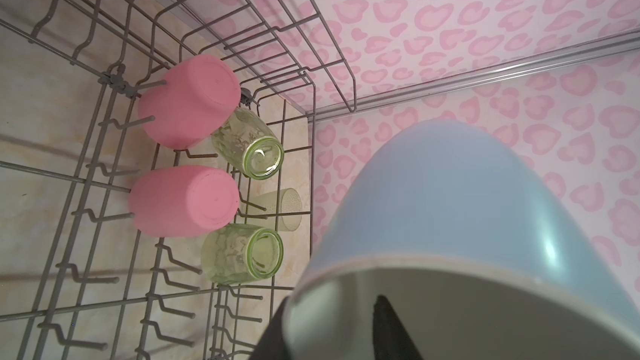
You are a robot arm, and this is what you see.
Right or left: which direction should I push the dish rack at (103,123) to widen its gap from the photo's centre line? left
Should someone behind the camera, looking the same way, grab the pink tumbler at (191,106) with their right or left hand if they want to reach across their body? right
